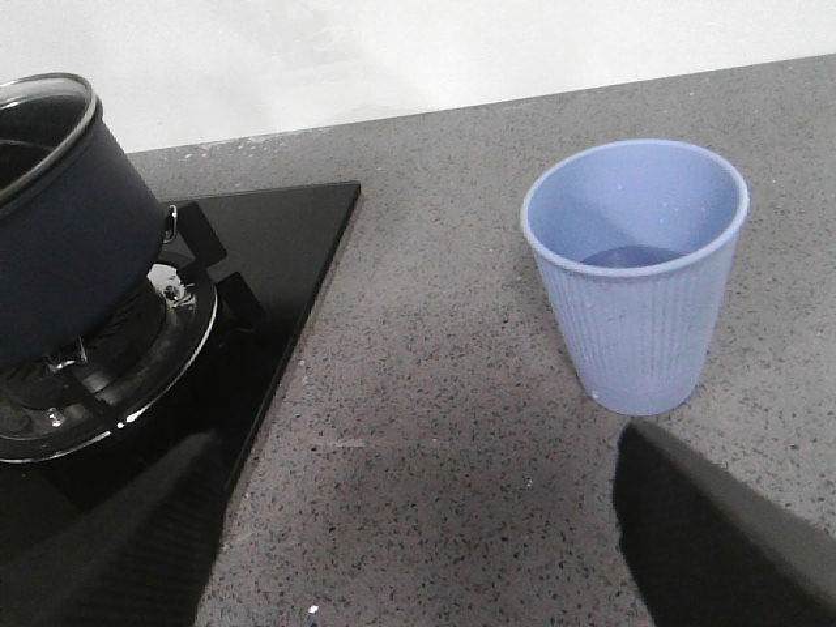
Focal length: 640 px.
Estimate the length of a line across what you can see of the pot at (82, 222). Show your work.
Actual span ≈ 14.3 cm
Edges: (83, 80), (83, 333)
Span in pixels = 333 - 80 = 253 px
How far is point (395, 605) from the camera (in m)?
0.267
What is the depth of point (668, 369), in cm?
26.6
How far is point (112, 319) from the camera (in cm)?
38.5
